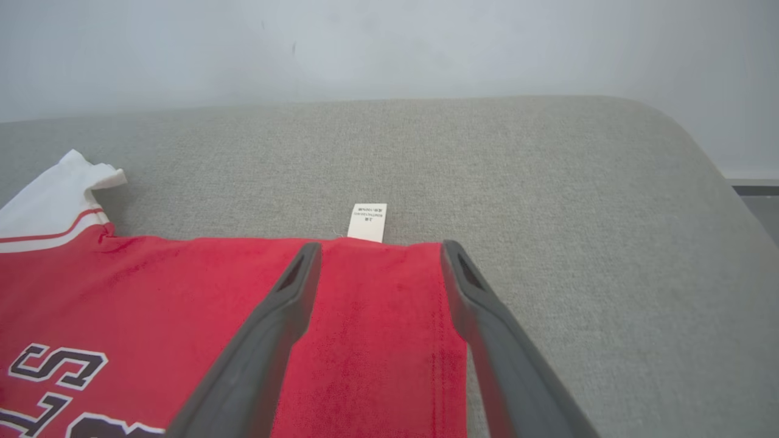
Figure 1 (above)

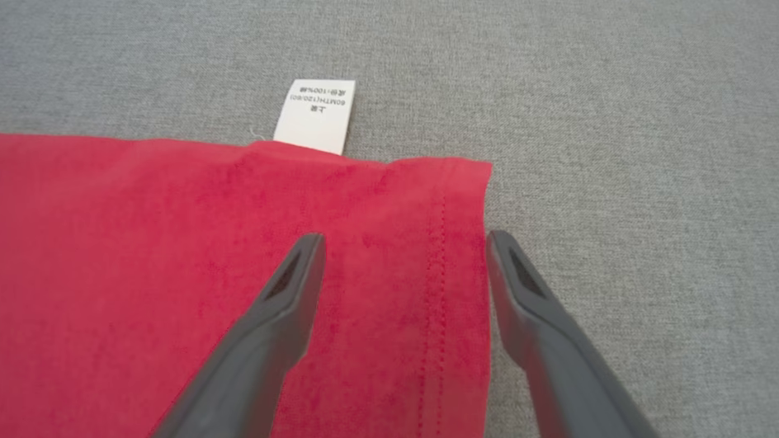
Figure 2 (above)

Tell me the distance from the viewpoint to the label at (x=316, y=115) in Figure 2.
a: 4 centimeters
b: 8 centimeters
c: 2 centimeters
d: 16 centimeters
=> d
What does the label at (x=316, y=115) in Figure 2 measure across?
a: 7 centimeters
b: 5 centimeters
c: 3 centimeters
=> c
